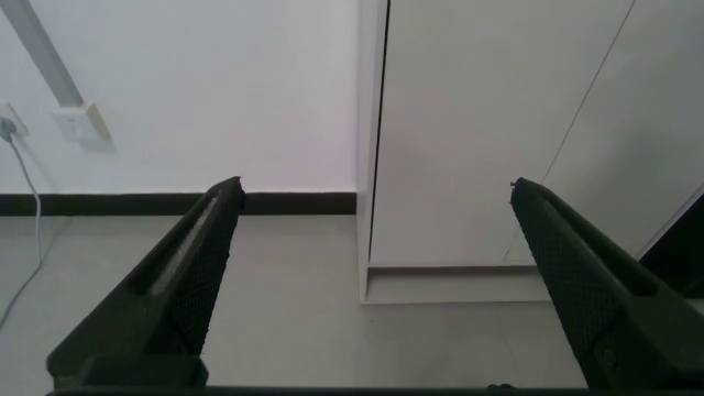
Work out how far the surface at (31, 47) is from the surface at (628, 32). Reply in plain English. In the real scene, the surface at (31, 47) and the surface at (628, 32) are separated by 79.2 cm, point to point.
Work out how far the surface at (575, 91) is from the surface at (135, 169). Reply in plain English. In the real scene, the surface at (575, 91) and the surface at (135, 169) are separated by 75.3 cm, point to point.
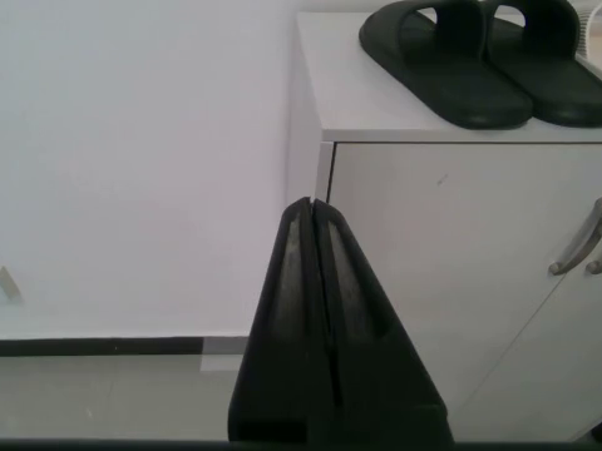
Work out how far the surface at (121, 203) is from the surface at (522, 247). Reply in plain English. In the real scene, the surface at (121, 203) and the surface at (522, 247) are separated by 50.4 cm, point to point.
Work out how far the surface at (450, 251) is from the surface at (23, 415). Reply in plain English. In the real scene, the surface at (450, 251) and the surface at (23, 415) are separated by 83.0 cm, point to point.
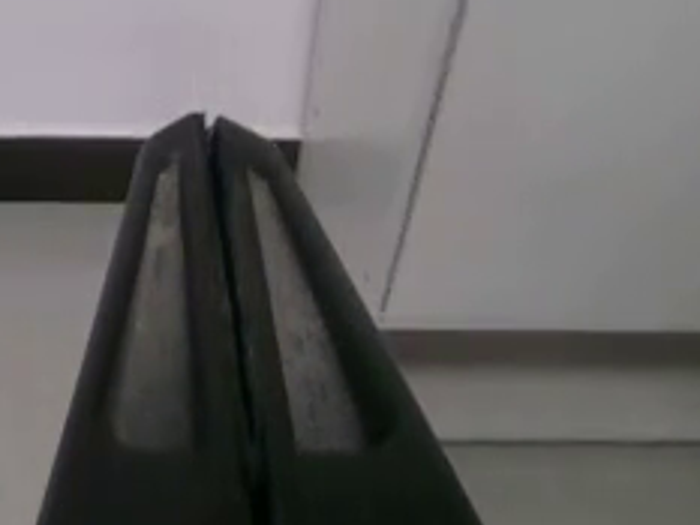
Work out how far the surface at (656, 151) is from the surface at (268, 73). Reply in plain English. In the real scene, the surface at (656, 151) and the surface at (268, 73) are separated by 30.4 cm, point to point.
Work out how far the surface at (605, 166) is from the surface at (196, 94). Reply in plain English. In the real scene, the surface at (605, 166) and the surface at (196, 94) are separated by 32.2 cm, point to point.
